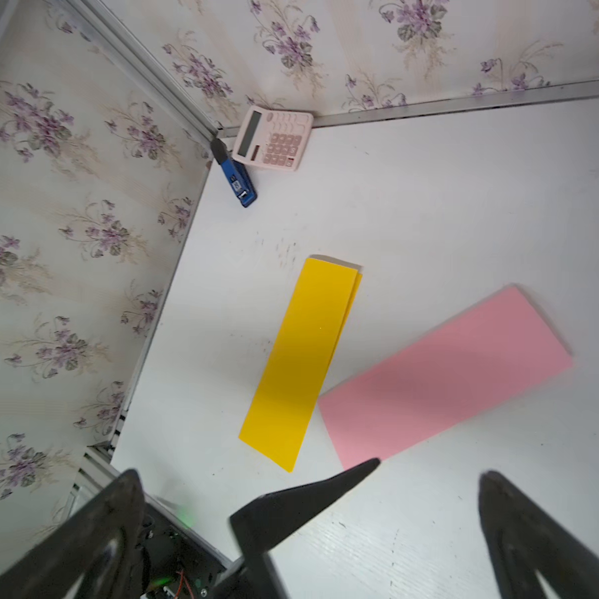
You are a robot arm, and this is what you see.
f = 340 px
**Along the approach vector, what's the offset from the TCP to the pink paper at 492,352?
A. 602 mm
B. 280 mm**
B. 280 mm

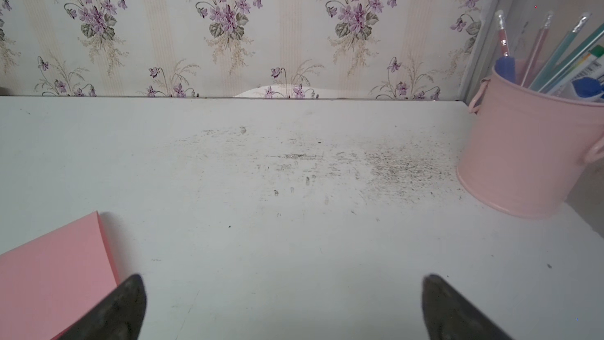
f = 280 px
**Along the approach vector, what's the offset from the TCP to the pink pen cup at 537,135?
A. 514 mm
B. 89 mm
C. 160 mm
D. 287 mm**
C. 160 mm

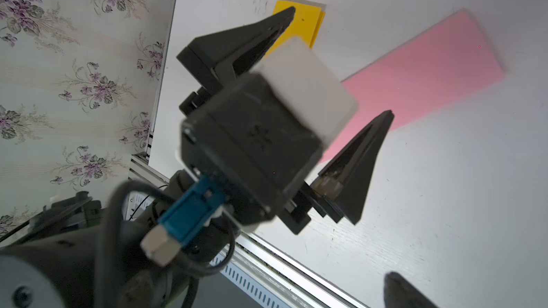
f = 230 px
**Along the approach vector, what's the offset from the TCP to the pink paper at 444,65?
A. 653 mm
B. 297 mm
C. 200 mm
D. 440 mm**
B. 297 mm

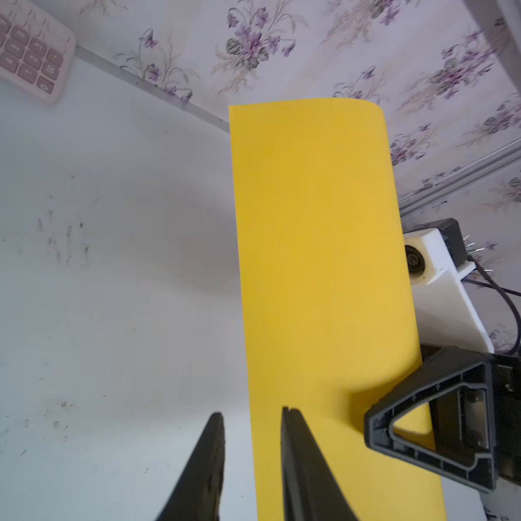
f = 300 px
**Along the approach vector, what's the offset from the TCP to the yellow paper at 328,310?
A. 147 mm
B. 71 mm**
B. 71 mm

